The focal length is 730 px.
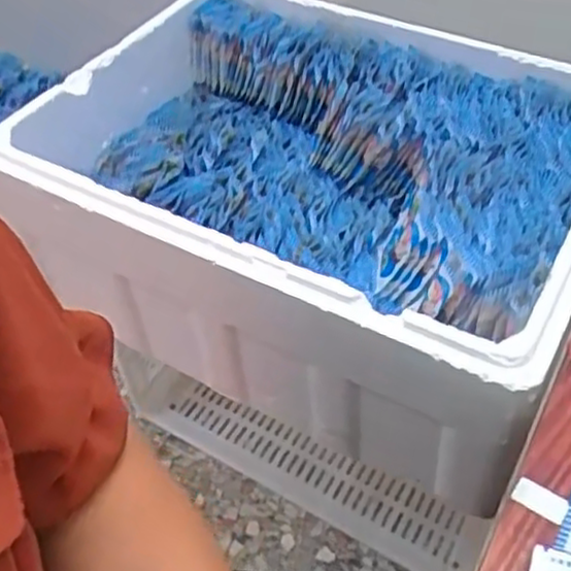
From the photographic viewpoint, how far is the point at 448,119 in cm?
74.7

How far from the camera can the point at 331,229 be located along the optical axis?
783mm

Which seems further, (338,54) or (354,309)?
(338,54)

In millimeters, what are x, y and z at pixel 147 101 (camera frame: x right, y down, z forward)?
(-165, -222, 873)

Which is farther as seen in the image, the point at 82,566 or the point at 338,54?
the point at 338,54

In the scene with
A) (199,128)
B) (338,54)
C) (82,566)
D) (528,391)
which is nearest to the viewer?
(82,566)

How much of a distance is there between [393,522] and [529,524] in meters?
0.69

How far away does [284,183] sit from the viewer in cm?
82.7

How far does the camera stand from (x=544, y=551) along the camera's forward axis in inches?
16.71

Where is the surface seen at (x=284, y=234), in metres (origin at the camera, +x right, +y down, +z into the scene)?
(0.000, -0.055, 0.781)

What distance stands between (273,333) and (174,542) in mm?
290

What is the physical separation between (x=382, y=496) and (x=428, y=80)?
0.64 meters

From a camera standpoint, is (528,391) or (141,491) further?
(528,391)

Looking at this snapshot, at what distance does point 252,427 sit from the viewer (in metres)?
1.23

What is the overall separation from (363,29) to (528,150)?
0.888 ft

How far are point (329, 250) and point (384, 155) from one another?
0.396ft

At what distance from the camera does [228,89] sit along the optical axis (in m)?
0.94

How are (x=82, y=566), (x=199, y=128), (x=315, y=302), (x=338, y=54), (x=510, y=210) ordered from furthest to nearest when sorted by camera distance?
(x=199, y=128) > (x=338, y=54) > (x=510, y=210) > (x=315, y=302) > (x=82, y=566)

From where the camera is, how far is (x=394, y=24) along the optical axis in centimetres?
83.1

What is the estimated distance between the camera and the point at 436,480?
2.142 feet

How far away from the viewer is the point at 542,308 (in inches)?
21.10

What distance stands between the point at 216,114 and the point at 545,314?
0.53 metres

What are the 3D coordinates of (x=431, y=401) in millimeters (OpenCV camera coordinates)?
(115, 90, 578)
